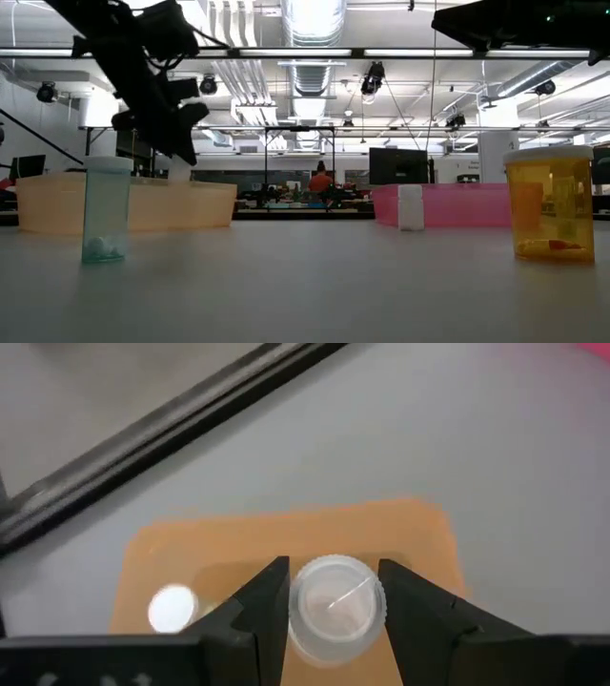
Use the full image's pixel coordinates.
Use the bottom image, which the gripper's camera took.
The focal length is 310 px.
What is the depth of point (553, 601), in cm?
20.4
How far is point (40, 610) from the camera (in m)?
0.249
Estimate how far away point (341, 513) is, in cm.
24.9
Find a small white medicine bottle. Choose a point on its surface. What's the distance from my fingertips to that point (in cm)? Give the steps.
Where the fingertips would meet: pixel (336, 571), depth ≈ 11.0 cm
Small white medicine bottle: pixel (333, 612), depth ≈ 10.0 cm
Ahead = object depth - fingertip depth = 10.0 - 11.0 = -1.0 cm
Right of the fingertips ≈ -0.2 cm
Down from the fingertips ≈ 1.2 cm
Total distance = √(ahead² + right² + down²) = √((-1.0)² + (-0.2)² + 1.2²) = 1.6 cm
